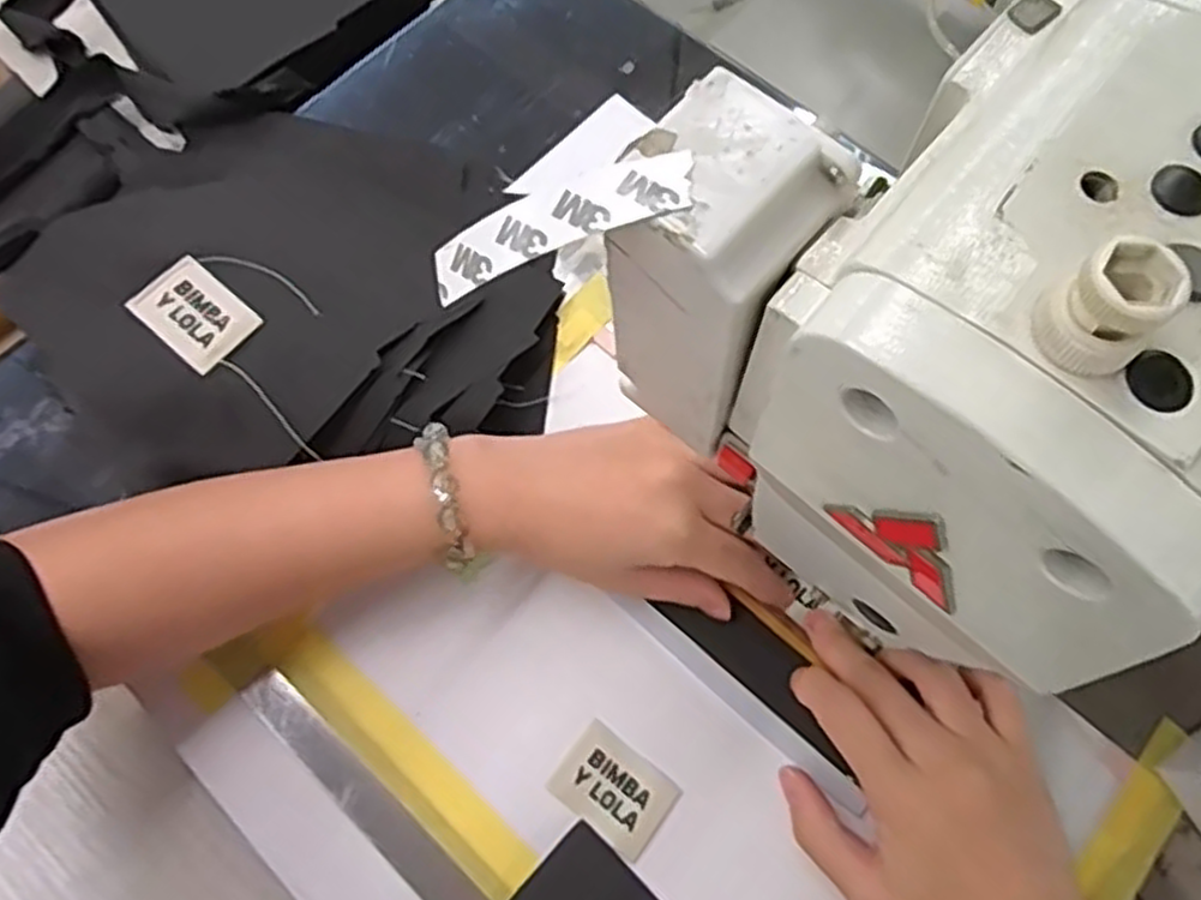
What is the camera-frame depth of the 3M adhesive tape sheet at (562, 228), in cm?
20.0
